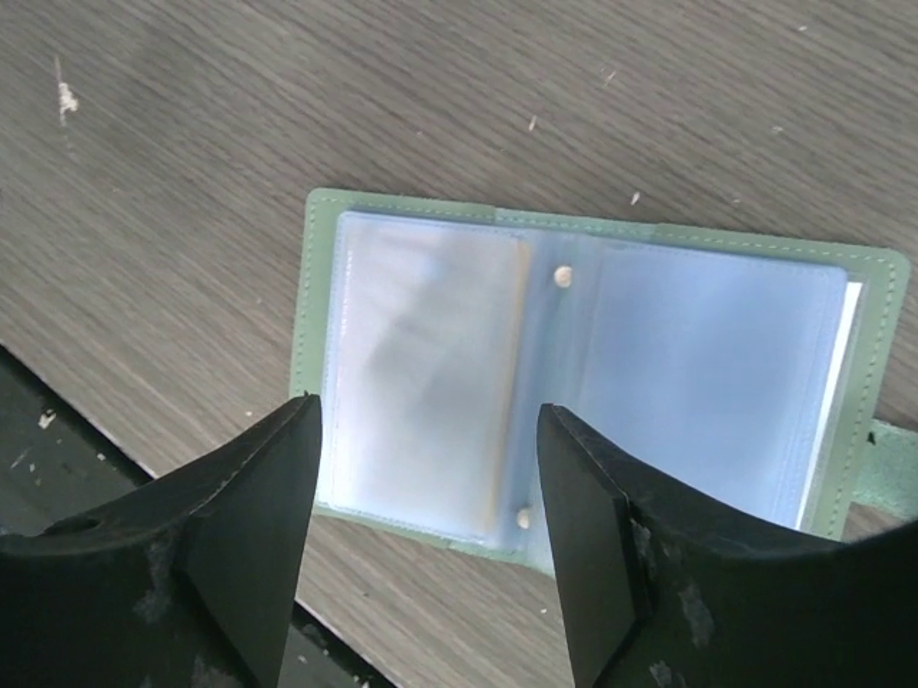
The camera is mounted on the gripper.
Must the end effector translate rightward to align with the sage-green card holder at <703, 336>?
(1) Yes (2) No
1
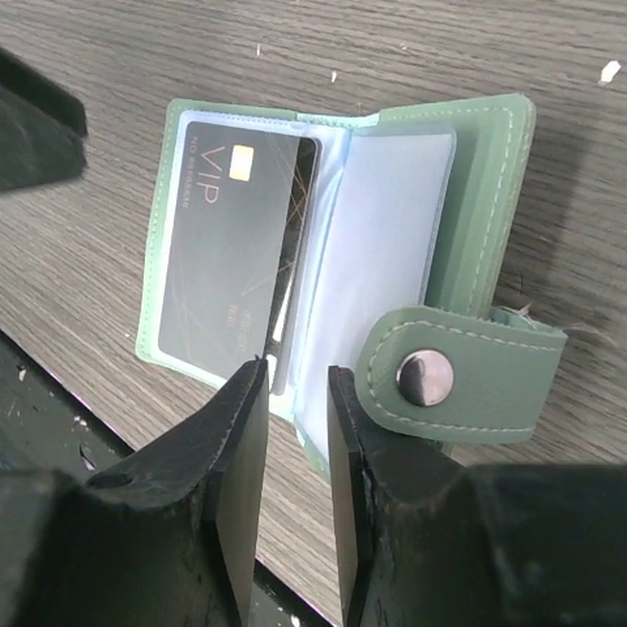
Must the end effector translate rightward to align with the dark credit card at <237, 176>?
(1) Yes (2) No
2
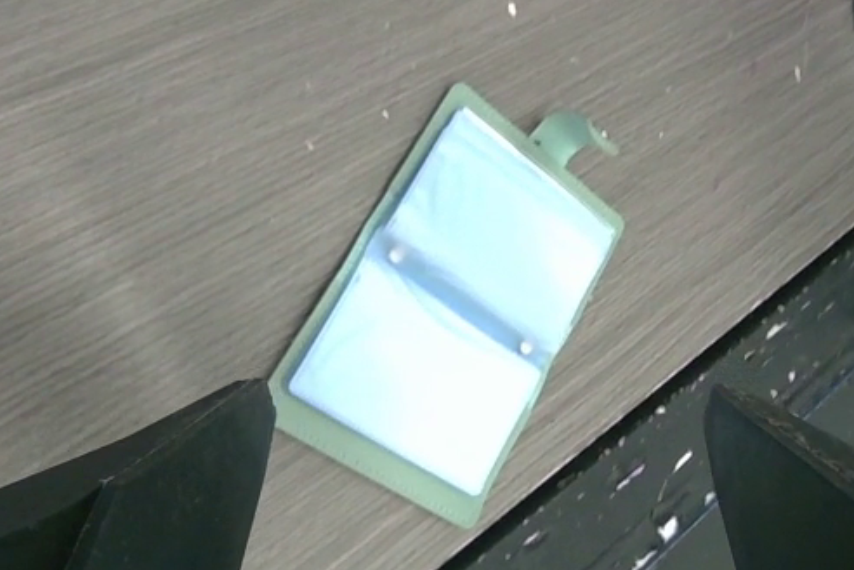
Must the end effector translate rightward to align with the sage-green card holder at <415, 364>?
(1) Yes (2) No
2
